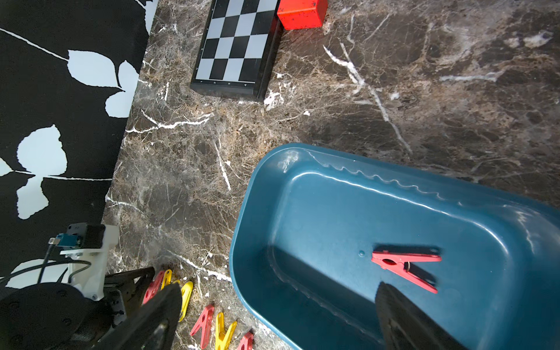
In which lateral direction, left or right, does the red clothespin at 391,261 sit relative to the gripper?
right
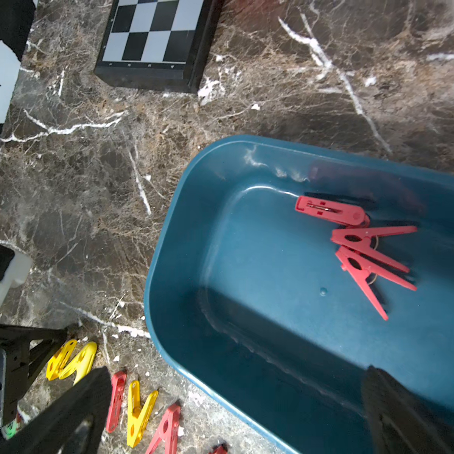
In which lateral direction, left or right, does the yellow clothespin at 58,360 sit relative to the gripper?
left
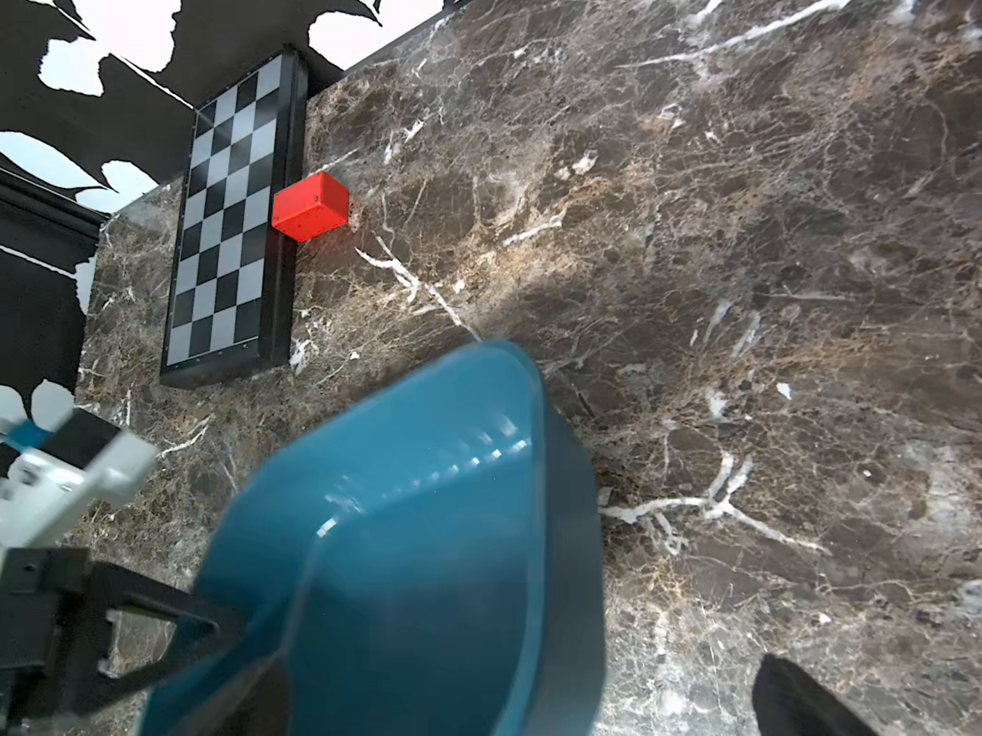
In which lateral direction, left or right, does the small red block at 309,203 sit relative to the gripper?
left
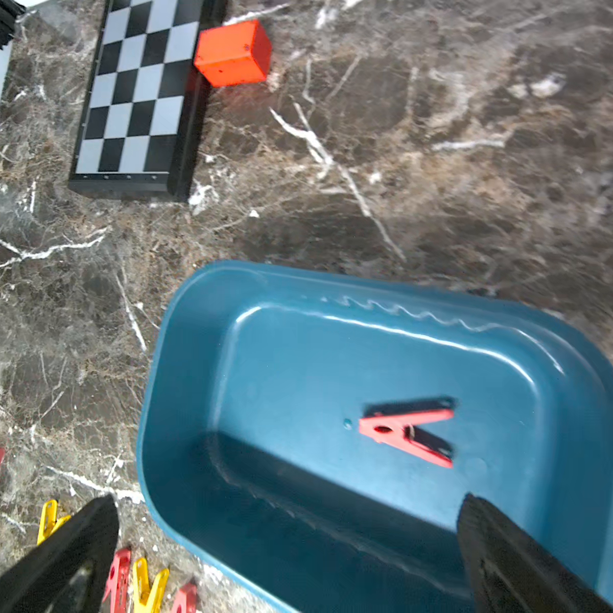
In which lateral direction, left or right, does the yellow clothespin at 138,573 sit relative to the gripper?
left
